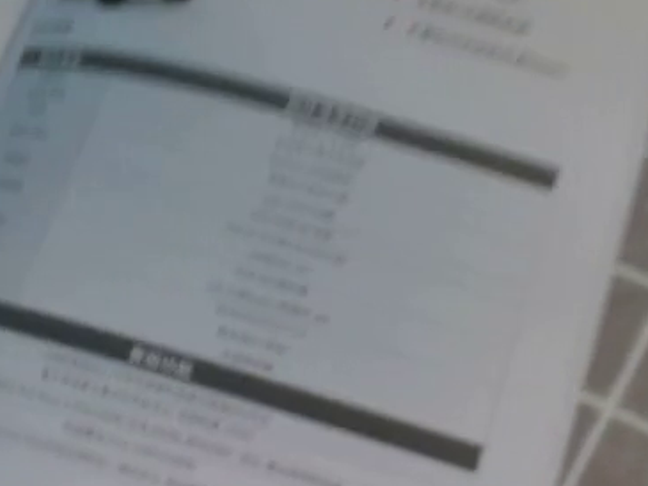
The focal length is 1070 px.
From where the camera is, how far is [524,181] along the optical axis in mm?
315

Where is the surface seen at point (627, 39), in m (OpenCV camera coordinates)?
(0.093, -0.062, 0.330)

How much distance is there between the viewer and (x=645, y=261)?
0.301m

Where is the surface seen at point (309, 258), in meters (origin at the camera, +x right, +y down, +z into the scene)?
(-0.004, 0.004, 0.315)

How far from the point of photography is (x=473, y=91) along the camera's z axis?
329 millimetres

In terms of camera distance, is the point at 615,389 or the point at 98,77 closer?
the point at 615,389

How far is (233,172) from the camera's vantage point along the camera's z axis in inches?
13.00

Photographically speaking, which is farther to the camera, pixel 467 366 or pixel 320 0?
pixel 320 0

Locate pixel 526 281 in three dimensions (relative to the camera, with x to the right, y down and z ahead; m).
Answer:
(0.057, 0.011, 0.303)

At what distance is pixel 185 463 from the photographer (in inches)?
11.73

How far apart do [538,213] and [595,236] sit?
0.018 m

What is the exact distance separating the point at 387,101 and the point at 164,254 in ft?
0.268

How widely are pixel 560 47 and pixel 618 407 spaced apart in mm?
115

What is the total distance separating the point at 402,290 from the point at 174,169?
0.081 m

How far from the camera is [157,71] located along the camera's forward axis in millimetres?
352

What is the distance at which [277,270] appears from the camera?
1.032 ft

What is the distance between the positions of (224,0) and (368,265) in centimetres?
10.6

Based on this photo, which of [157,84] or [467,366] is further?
[157,84]

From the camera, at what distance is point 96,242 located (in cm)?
33.0

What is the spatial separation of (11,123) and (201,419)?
0.124 meters

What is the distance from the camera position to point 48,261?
0.331 m
